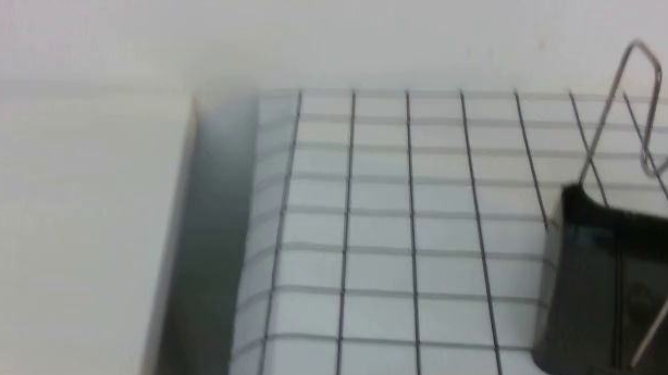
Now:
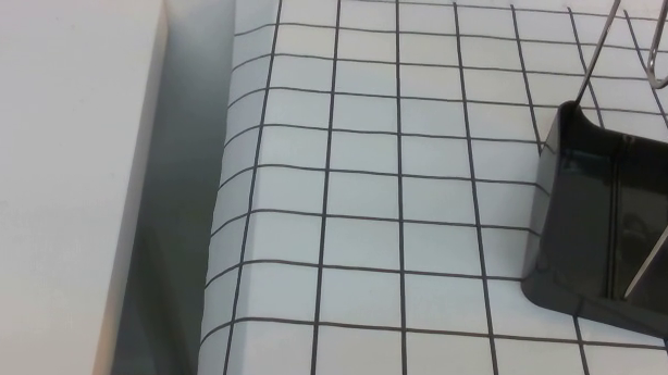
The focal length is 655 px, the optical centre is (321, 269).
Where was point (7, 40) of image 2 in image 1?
[52, 140]
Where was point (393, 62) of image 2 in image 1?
[405, 150]
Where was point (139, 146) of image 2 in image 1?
[171, 232]
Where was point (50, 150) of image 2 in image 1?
[90, 238]
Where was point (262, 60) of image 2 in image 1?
[284, 151]
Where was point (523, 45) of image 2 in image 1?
[527, 129]
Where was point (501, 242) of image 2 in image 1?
[511, 314]
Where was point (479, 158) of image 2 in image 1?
[488, 235]
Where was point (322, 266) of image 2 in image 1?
[341, 340]
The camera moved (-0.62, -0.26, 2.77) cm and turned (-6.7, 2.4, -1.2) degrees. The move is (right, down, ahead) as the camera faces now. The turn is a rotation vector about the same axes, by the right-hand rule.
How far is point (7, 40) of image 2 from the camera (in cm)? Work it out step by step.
Same point in image 1: (52, 140)
Lens distortion: small
With the camera's turn undone = (52, 140) rotated by (6.7, -2.4, 1.2) degrees = (14, 49)
Shift in y = 49 - 40 = 9 px, too small to triangulate
Estimated depth ≈ 58.3 cm
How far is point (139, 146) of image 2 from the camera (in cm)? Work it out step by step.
Same point in image 1: (171, 232)
Lens distortion: small
With the camera's turn undone = (171, 232) rotated by (6.7, -2.4, 1.2) degrees = (141, 150)
Shift in y = 150 - 146 = 4 px, too small to triangulate
Estimated depth ≈ 51.6 cm
